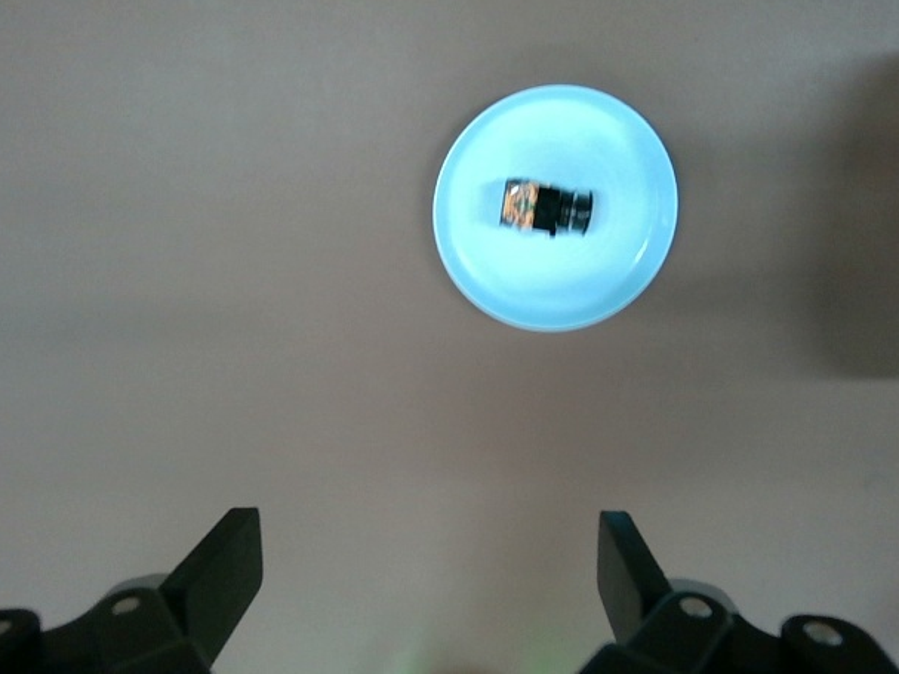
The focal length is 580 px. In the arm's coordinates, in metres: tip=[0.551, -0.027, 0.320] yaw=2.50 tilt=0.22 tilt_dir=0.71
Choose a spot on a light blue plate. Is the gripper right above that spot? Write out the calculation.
Light blue plate: at (565, 137)
Going straight down, the gripper lands at: (470, 286)
Gap right in the picture ~ 0.073 m
Gap up in the picture ~ 0.113 m
Picture right, in the arm's axes = (cos(yaw), sin(yaw)) = (cos(2.50), sin(2.50)) = (-0.801, 0.598)
Picture up, in the arm's axes = (-sin(yaw), cos(yaw)) = (-0.598, -0.801)
Move = gap right * picture right + gap up * picture up = 0.073 * (-0.801, 0.598) + 0.113 * (-0.598, -0.801) = (-0.126, -0.047) m
New position = tip + move = (0.551, -0.027) + (-0.126, -0.047) = (0.425, -0.074) m
Distance to move = sqrt((-0.126)**2 + (-0.047)**2) = 0.134 m
Lined up (within 0.02 m)? 0.134 >= 0.02, so no
